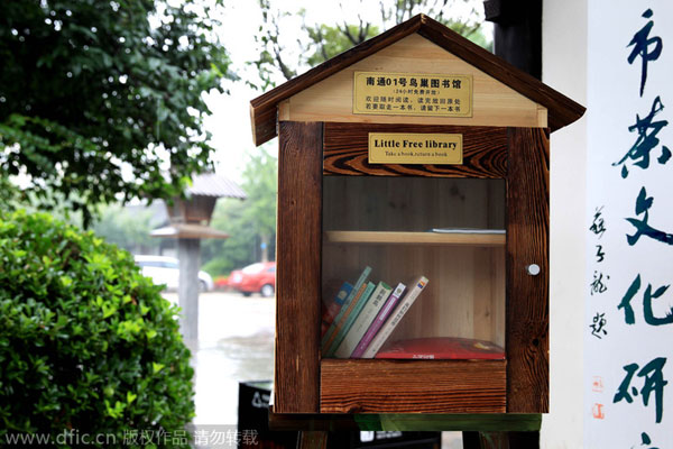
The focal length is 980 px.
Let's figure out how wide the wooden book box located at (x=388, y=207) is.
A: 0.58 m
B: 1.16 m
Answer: A
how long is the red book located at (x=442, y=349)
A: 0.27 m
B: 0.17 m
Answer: A
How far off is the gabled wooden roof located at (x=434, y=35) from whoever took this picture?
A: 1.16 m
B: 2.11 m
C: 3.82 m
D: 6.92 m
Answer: B
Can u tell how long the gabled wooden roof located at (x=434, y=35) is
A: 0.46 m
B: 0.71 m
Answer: B
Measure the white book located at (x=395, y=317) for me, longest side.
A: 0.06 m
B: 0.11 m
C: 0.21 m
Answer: C
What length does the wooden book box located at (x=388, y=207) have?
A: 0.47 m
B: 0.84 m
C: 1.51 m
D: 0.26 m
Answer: B
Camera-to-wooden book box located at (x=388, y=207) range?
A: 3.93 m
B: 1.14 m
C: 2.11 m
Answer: C
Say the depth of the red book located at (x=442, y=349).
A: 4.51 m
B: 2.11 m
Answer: B
